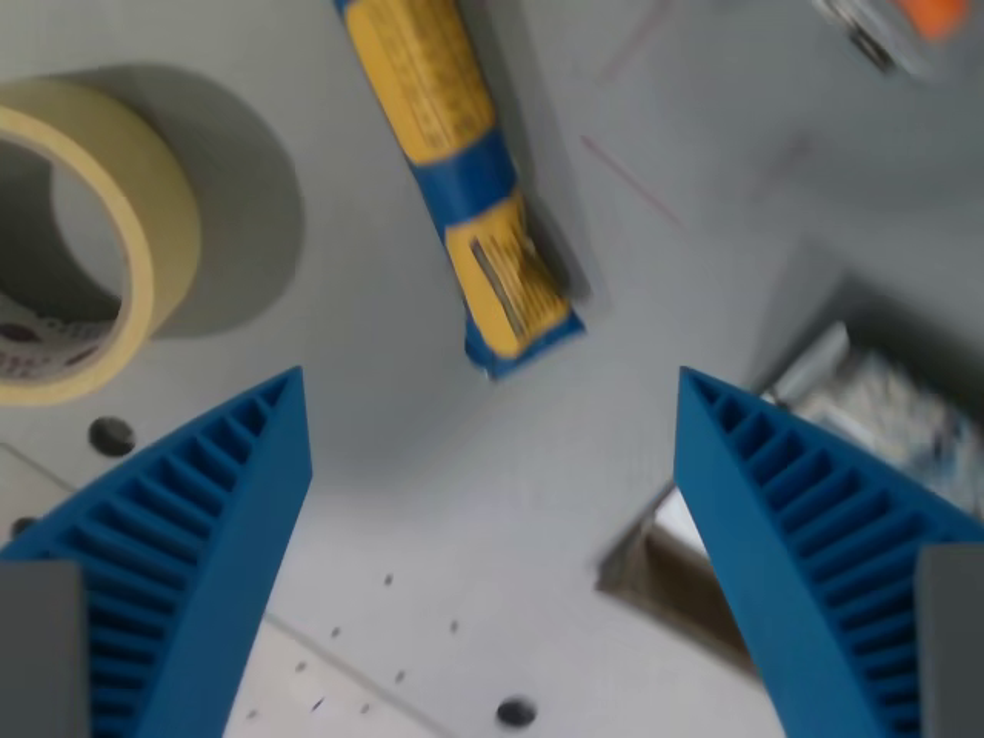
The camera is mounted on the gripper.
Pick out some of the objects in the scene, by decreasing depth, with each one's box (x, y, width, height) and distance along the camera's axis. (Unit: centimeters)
1. beige masking tape roll: [0, 80, 201, 326], 28.8 cm
2. yellow blue tube package: [334, 0, 249, 378], 27.2 cm

